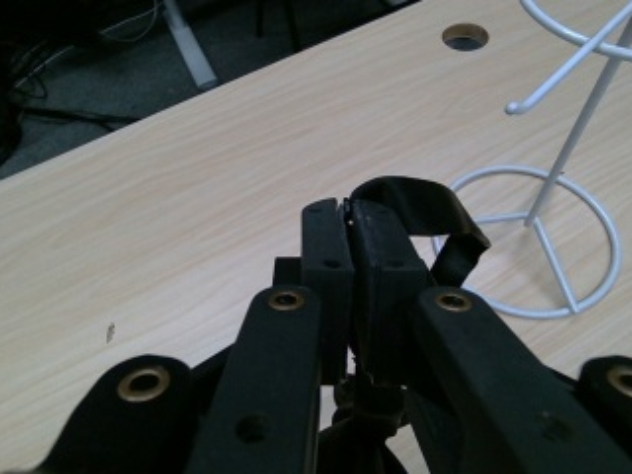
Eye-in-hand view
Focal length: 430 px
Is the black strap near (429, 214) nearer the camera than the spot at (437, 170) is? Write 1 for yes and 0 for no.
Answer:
1
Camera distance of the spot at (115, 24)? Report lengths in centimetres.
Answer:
168.8
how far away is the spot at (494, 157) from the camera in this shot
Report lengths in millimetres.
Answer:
380
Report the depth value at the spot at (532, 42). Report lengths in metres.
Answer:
0.453
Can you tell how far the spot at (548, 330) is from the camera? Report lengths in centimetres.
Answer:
29.8
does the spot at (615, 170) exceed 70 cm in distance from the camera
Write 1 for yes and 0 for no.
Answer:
0
